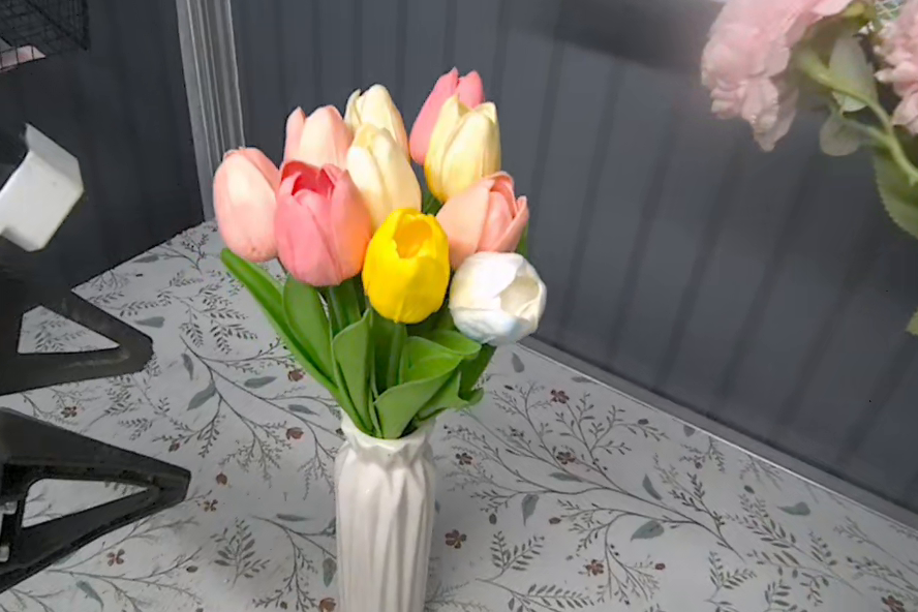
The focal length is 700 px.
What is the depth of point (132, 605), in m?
0.488
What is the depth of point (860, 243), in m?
0.525
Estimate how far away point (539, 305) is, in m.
0.249
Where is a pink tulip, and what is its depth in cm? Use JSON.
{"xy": [319, 206], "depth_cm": 24.7}
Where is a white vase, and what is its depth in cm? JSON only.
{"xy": [381, 468], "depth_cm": 37.5}
